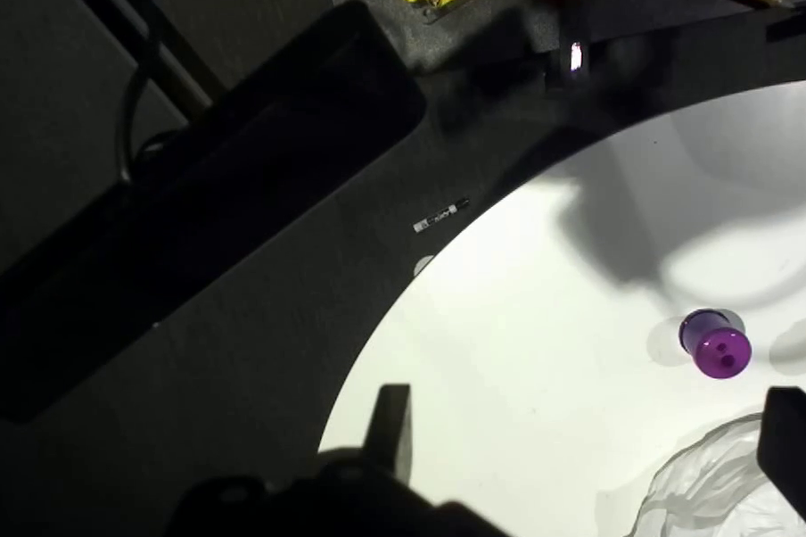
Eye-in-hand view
For a two-finger grasp, how wide is the purple container? Reply in plain English.
The purple container measures 2 in across.
Give me the depth of the purple container. Reply in plain English.
In this image, the depth of the purple container is roughly 21 in.
